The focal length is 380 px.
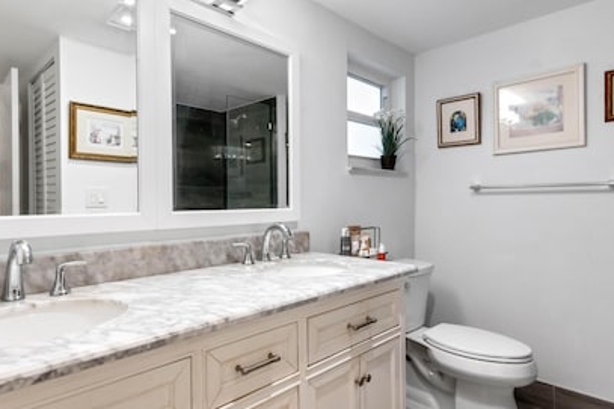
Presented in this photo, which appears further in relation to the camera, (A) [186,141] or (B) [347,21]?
(B) [347,21]

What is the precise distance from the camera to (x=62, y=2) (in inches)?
44.9

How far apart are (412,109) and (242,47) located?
1539 millimetres

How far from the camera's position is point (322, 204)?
2033 millimetres

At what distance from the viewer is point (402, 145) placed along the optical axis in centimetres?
275

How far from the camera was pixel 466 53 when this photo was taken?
260 centimetres

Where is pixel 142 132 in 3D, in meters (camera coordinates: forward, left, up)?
(1.30, 0.59, 0.26)

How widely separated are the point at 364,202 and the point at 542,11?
1.44m

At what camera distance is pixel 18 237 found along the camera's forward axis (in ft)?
3.35

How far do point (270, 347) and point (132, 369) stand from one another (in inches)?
15.3

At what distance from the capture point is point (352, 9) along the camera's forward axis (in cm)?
212

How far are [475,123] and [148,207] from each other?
6.90ft

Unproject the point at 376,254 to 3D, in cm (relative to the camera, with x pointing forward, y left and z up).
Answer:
(204, -35, -26)

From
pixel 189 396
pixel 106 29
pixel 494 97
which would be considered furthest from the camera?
pixel 494 97

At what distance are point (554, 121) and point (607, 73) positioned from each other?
313 millimetres

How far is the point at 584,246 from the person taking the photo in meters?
2.21

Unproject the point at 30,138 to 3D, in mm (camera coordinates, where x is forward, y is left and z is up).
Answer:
(1065, 827, 198)

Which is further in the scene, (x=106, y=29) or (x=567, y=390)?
(x=567, y=390)

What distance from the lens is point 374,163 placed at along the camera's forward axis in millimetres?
2652

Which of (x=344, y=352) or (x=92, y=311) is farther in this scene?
(x=344, y=352)

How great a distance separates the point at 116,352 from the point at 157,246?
684 mm

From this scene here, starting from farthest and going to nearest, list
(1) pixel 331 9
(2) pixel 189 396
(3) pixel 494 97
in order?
(3) pixel 494 97 → (1) pixel 331 9 → (2) pixel 189 396

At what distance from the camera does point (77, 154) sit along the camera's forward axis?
46.1 inches
